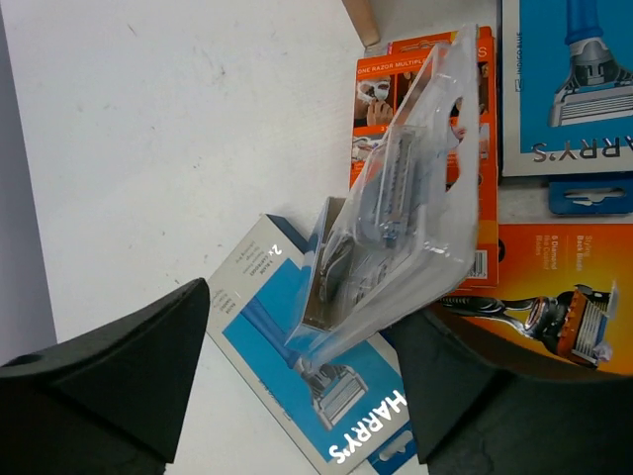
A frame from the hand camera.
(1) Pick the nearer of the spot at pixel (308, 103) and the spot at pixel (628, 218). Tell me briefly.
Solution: The spot at pixel (628, 218), it seems.
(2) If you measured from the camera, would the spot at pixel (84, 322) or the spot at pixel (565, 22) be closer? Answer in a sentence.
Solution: It looks like the spot at pixel (565, 22) is nearer.
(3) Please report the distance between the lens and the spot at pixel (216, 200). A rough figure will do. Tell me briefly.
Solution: 37 centimetres.
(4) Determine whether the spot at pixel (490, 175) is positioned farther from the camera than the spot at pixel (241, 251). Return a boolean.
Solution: False
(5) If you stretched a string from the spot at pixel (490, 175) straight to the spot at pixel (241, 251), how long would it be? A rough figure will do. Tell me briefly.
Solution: Roughly 20 centimetres.
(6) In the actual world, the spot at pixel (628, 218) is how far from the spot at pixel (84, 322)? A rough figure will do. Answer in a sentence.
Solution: The distance is about 51 centimetres.
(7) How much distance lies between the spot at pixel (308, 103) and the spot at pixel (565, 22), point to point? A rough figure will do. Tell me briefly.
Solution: approx 19 centimetres
